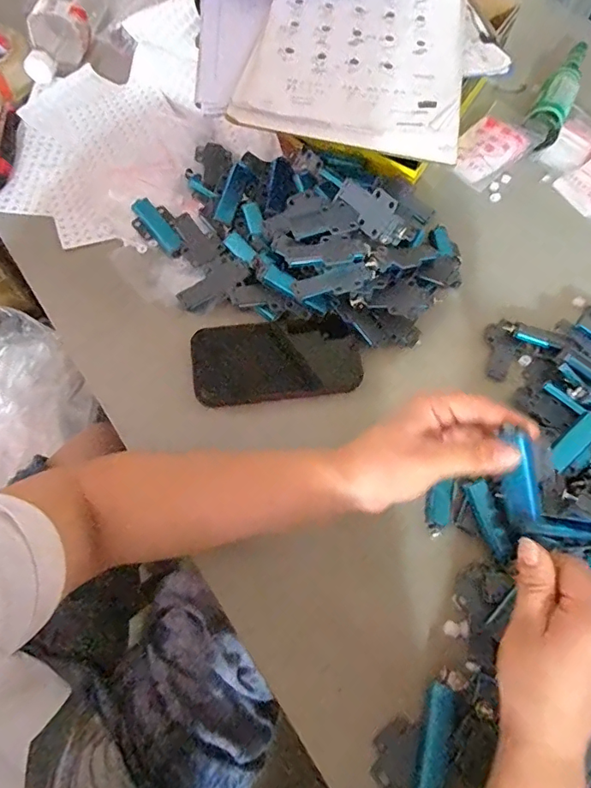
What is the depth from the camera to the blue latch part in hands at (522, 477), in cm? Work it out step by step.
Edges: (509, 427), (525, 531)
Actual span parallel to the image plane ≈ 7.1 cm
Apparent span = √((525 − 509)² + (531 − 427)²) = 105 px
Focal length ≈ 480 px
Distance = focal length × actual span / apparent span = 480 × 7.1 / 105 = 32.5 cm
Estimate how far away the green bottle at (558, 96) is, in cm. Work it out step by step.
Edges: (586, 43), (533, 149)
Actual span parallel to the image plane ≈ 17.2 cm
Apparent span = √((586 − 533)² + (149 − 43)²) = 119 px
Distance = focal length × actual span / apparent span = 480 × 17.2 / 119 = 69.4 cm
